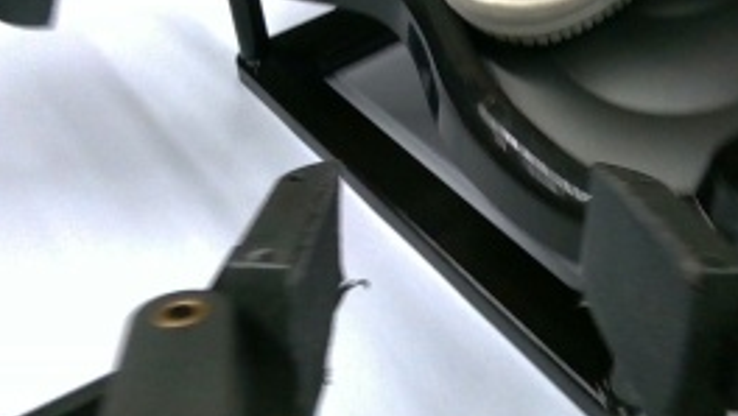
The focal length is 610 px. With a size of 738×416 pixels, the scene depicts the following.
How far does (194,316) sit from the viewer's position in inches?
2.69

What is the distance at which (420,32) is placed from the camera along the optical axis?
0.178m

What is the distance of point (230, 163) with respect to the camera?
0.985 ft

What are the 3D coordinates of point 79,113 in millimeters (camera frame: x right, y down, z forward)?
(-155, -52, 332)

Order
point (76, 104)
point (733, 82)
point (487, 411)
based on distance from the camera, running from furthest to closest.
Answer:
point (76, 104), point (487, 411), point (733, 82)

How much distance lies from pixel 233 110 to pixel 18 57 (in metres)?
0.151

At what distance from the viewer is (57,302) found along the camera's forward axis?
259 millimetres

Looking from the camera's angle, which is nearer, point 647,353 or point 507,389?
point 647,353

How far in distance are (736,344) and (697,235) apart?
1.3cm

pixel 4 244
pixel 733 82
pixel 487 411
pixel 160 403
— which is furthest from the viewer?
pixel 4 244

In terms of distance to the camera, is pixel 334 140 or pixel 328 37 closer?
pixel 334 140

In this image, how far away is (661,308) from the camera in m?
0.076

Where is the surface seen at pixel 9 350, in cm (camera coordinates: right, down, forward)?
(-13.9, 5.5, 24.6)

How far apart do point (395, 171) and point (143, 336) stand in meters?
0.211

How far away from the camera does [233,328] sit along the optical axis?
0.221 ft

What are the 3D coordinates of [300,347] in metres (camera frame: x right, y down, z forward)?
(-0.008, 0.017, 0.076)

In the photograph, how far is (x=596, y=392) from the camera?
0.206m

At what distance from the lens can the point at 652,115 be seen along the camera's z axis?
0.151m

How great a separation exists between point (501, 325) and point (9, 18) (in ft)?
0.630

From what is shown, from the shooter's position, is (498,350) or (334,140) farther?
(334,140)

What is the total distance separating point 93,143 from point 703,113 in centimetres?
28.2

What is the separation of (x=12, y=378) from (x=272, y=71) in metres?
0.180

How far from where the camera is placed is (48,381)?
23.7cm
